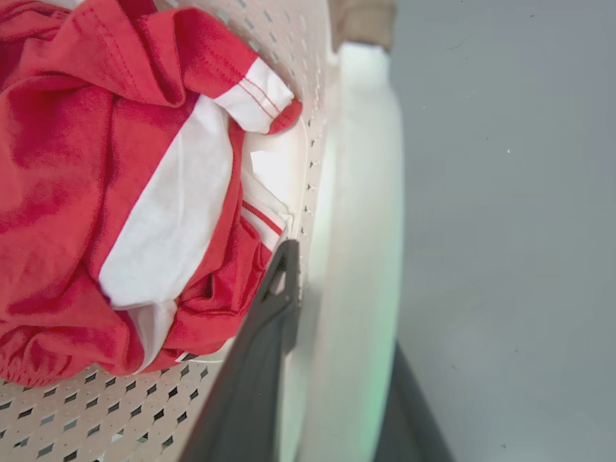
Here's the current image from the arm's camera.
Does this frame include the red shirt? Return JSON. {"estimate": true}
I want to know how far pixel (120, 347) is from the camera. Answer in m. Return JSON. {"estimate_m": 0.194}
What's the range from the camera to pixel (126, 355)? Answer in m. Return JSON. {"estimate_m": 0.196}
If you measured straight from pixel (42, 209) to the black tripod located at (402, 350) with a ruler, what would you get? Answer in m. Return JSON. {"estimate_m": null}
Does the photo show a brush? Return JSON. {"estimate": false}
